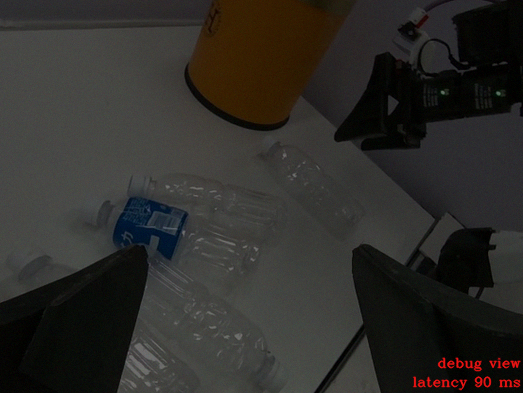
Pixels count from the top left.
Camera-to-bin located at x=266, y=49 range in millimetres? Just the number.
588
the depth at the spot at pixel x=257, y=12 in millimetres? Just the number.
558
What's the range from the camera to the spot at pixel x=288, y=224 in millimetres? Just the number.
574
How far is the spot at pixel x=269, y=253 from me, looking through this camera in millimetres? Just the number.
520
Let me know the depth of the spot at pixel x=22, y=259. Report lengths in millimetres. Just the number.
332
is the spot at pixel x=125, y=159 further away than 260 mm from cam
Yep
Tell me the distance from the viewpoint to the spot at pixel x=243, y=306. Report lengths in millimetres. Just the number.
450
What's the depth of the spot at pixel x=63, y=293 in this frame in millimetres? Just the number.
89
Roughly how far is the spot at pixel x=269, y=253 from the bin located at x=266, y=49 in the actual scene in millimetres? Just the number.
320
